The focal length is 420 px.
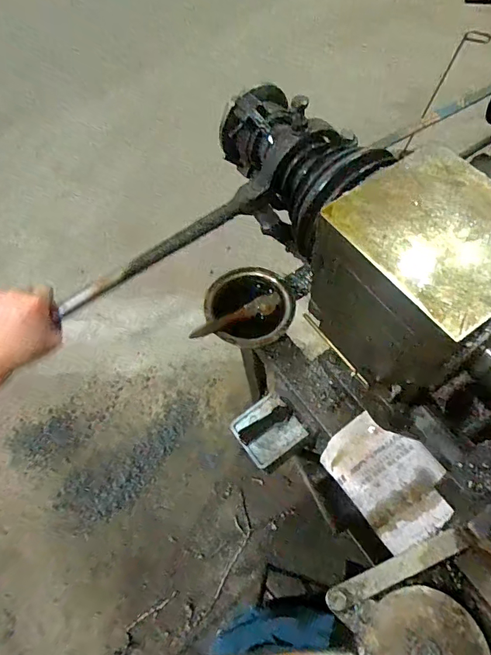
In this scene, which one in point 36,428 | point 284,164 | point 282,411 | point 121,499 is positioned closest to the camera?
point 284,164

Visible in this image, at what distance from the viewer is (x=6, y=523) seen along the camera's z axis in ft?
4.28

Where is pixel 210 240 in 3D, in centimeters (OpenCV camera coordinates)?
(-13.0, -32.9, 162.3)

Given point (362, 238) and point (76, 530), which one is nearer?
point (362, 238)

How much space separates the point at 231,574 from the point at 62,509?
54.9cm

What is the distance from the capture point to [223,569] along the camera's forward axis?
1.15 metres

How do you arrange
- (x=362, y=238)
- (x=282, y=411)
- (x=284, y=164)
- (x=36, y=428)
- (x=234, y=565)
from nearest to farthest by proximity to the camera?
(x=362, y=238) < (x=284, y=164) < (x=282, y=411) < (x=234, y=565) < (x=36, y=428)

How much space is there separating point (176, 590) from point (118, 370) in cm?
68.7

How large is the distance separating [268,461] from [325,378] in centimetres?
15.4

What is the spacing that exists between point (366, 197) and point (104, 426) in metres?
1.23

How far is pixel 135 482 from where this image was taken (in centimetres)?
130.3

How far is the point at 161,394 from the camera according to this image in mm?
1422

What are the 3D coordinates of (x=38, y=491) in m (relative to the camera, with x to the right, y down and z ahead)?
(-0.636, 0.506, 1.339)

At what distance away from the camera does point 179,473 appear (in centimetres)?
131.2

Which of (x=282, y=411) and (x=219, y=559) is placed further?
(x=219, y=559)

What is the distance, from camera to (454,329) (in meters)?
0.33

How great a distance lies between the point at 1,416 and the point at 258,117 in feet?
4.17

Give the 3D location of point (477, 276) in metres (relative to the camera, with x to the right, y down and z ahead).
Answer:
(0.195, -0.043, 0.348)

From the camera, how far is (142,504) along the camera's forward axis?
128.3 cm

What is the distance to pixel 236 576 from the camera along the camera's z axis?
115.2 centimetres

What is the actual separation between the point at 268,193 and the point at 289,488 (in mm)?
960

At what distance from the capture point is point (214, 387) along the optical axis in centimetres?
144.5

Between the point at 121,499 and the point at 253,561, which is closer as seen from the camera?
the point at 253,561
